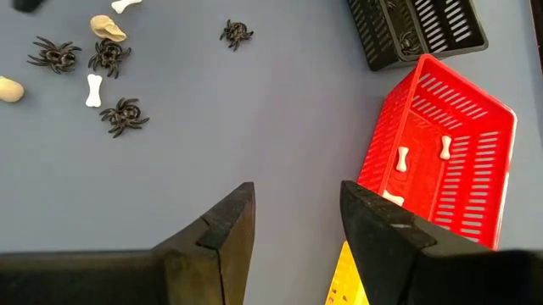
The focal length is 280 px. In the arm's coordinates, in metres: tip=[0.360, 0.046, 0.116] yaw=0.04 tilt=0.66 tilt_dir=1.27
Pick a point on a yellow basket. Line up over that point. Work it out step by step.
Yellow basket: pixel (340, 292)
Spot straight below the gripper: (246, 210)
Gap right in the picture ~ 0.069 m
Gap up in the picture ~ -0.061 m
Picture right, in the arm's axes = (cos(yaw), sin(yaw)) = (cos(0.04), sin(0.04)) = (0.999, 0.040)
Picture up, in the arm's axes = (-sin(yaw), cos(yaw)) = (-0.040, 0.999)
Move = gap right * picture right + gap up * picture up = 0.069 * (0.999, 0.040) + (-0.061) * (-0.040, 0.999) = (0.071, -0.058) m
Target = tip + move = (0.360, 0.046) + (0.071, -0.058) = (0.431, -0.012) m
Length of the move = sqrt(0.071**2 + (-0.058)**2) = 0.092 m
Lined up already (within 0.02 m)? 0.092 >= 0.02, so no
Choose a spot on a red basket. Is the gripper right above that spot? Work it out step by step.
Red basket: pixel (451, 190)
Spot straight below the gripper: (246, 210)
Gap right in the picture ~ 0.200 m
Gap up in the picture ~ 0.021 m
Picture right, in the arm's axes = (cos(yaw), sin(yaw)) = (cos(0.04), sin(0.04)) = (0.999, 0.040)
Picture up, in the arm's axes = (-sin(yaw), cos(yaw)) = (-0.040, 0.999)
Move = gap right * picture right + gap up * picture up = 0.200 * (0.999, 0.040) + 0.021 * (-0.040, 0.999) = (0.199, 0.029) m
Target = tip + move = (0.360, 0.046) + (0.199, 0.029) = (0.559, 0.075) m
Length of the move = sqrt(0.199**2 + 0.029**2) = 0.201 m
Lined up (within 0.02 m)? 0.201 >= 0.02, so no
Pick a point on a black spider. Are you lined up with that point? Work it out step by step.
Black spider: pixel (57, 56)
Spot straight below the gripper: (246, 210)
Gap right in the picture ~ -0.148 m
Gap up in the picture ~ 0.111 m
Picture right, in the arm's axes = (cos(yaw), sin(yaw)) = (cos(0.04), sin(0.04)) = (0.999, 0.040)
Picture up, in the arm's axes = (-sin(yaw), cos(yaw)) = (-0.040, 0.999)
Move = gap right * picture right + gap up * picture up = -0.148 * (0.999, 0.040) + 0.111 * (-0.040, 0.999) = (-0.152, 0.105) m
Target = tip + move = (0.360, 0.046) + (-0.152, 0.105) = (0.208, 0.151) m
Length of the move = sqrt((-0.152)**2 + 0.105**2) = 0.185 m
Lined up (within 0.02 m)? 0.185 >= 0.02, so no
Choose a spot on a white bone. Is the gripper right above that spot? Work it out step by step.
White bone: pixel (93, 102)
Spot straight below the gripper: (246, 210)
Gap right in the picture ~ -0.119 m
Gap up in the picture ~ 0.078 m
Picture right, in the arm's axes = (cos(yaw), sin(yaw)) = (cos(0.04), sin(0.04)) = (0.999, 0.040)
Picture up, in the arm's axes = (-sin(yaw), cos(yaw)) = (-0.040, 0.999)
Move = gap right * picture right + gap up * picture up = -0.119 * (0.999, 0.040) + 0.078 * (-0.040, 0.999) = (-0.122, 0.073) m
Target = tip + move = (0.360, 0.046) + (-0.122, 0.073) = (0.238, 0.119) m
Length of the move = sqrt((-0.122)**2 + 0.073**2) = 0.142 m
Lined up (within 0.02 m)? 0.142 >= 0.02, so no
